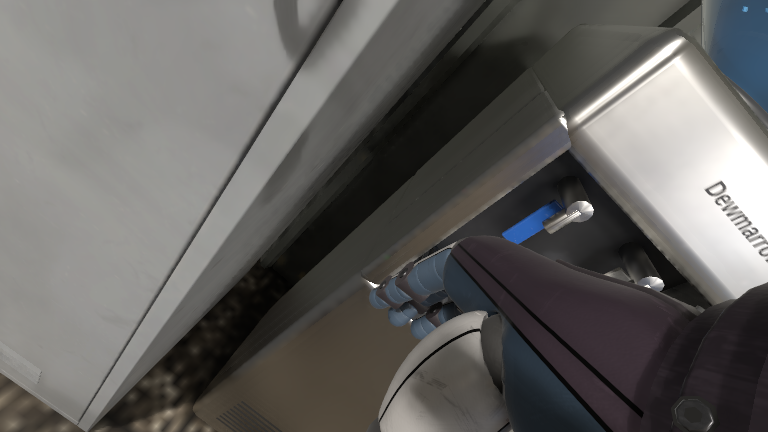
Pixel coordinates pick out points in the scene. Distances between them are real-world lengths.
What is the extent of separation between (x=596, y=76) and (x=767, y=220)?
0.16 m

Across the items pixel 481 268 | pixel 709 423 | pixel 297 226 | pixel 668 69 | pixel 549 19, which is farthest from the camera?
pixel 297 226

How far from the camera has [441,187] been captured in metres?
0.39

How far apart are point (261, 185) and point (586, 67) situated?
28.0cm

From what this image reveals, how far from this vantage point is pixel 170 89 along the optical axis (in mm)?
196

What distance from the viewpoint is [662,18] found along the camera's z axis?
0.54 meters

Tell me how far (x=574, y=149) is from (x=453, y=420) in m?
0.26

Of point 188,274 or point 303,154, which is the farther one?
point 188,274

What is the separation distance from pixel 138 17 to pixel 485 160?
27.3 centimetres

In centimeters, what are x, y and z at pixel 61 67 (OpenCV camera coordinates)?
(-20.1, -9.2, 21.2)

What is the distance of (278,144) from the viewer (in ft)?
0.63

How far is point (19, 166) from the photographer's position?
274 mm

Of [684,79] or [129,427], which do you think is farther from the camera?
[129,427]

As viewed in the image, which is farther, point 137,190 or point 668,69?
point 137,190

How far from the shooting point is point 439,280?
12.9cm

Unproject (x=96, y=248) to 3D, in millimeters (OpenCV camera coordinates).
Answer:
(-253, 29, 300)

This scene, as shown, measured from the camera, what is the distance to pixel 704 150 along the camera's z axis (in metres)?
0.24

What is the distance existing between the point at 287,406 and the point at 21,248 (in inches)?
17.05

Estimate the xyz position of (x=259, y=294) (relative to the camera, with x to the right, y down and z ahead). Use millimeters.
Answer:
(-369, 232, 1008)

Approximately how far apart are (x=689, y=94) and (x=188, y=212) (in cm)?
35.0

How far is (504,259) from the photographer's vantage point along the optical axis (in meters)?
0.09

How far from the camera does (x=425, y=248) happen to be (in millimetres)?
351

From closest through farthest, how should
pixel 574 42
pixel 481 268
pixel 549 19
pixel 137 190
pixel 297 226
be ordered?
pixel 481 268, pixel 137 190, pixel 574 42, pixel 549 19, pixel 297 226
